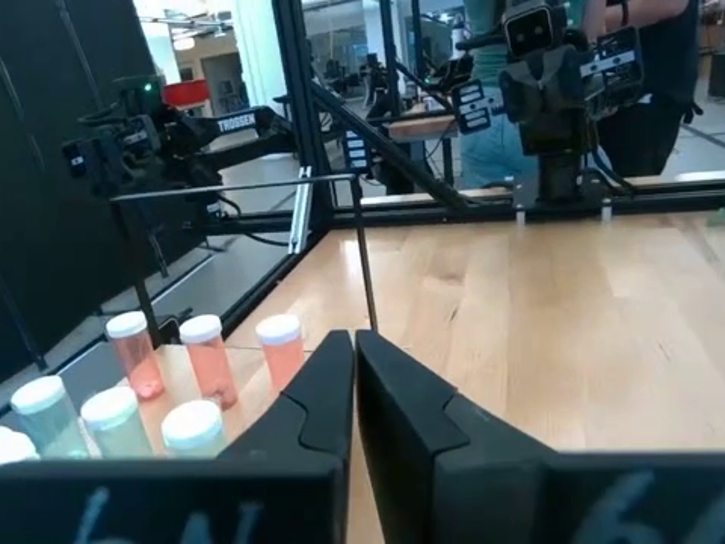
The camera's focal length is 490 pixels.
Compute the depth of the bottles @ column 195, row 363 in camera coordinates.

31.8 centimetres

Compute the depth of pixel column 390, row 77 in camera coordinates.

229.5 centimetres

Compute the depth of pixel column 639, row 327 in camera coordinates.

43.2 centimetres

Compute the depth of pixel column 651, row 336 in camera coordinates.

41.8 centimetres

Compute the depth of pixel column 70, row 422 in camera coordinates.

27.4 centimetres

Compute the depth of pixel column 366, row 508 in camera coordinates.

28.5 centimetres

